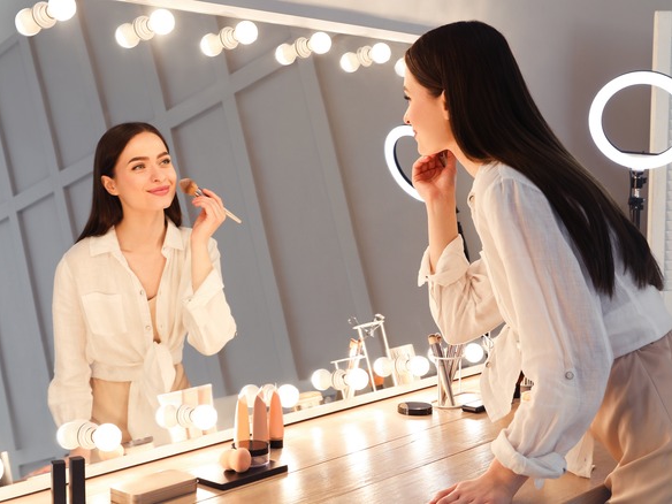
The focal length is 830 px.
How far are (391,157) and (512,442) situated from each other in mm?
1158

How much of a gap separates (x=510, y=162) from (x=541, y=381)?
0.97 ft

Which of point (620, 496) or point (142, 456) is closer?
point (620, 496)

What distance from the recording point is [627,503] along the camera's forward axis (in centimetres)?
117

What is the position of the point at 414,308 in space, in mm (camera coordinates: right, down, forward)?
(201, 145, 2136)

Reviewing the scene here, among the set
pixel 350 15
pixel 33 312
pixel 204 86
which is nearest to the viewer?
pixel 33 312

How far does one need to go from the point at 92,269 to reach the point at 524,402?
2.78 ft

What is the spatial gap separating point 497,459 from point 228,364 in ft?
2.44

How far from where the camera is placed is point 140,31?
5.41ft

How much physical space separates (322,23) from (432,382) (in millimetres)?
940

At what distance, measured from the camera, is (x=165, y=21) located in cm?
167

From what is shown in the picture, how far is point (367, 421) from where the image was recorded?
183 centimetres

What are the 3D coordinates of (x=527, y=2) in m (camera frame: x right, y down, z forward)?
(0.60, -0.78, 2.62)

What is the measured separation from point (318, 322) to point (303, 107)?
506 millimetres

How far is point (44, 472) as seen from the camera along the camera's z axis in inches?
58.3

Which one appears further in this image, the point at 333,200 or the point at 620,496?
the point at 333,200

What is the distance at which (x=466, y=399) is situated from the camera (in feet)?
6.21

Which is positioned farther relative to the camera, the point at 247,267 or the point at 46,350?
the point at 247,267

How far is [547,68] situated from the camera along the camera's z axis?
106 inches

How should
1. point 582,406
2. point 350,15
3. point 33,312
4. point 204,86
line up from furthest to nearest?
point 350,15, point 204,86, point 33,312, point 582,406

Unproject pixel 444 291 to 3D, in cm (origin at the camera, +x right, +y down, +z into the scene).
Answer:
(21, 7, 158)

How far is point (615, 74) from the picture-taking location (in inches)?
117

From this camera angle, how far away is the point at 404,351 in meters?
2.11
